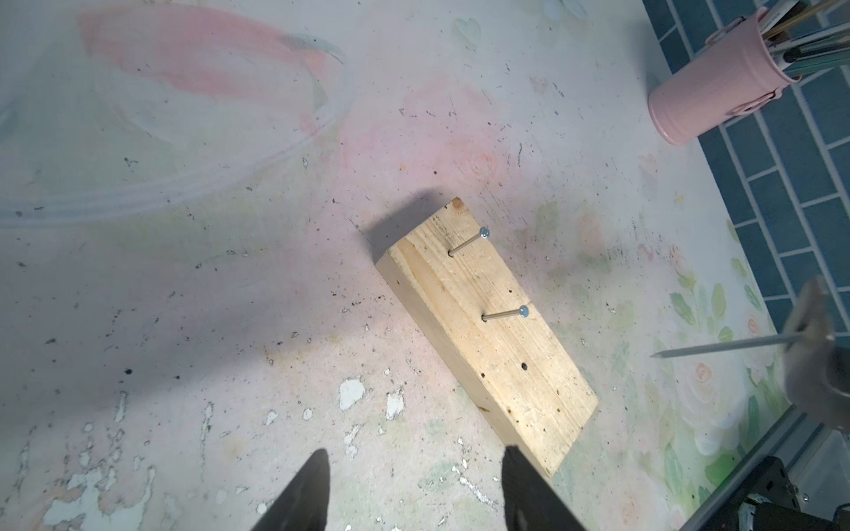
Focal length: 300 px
[request] What's the remaining forward stroke to the wooden block located at [515, 369]?
a: 7.5 cm
b: 16.8 cm
c: 11.2 cm
[reply] c
[request] Which way, and how far, should the hand shift sideways to be centered on the wooden block located at [515, 369]?
a: 7.6 cm right
b: 7.6 cm left
[reply] a
[request] What's the range from the camera to the nail located at [520, 310]?
a: 10.6 cm
b: 21.4 cm
[reply] b
[request] What side-to-side motion aligns the claw with the nail located at [520, 310]?
a: 7.6 cm left
b: 7.6 cm right
[reply] b
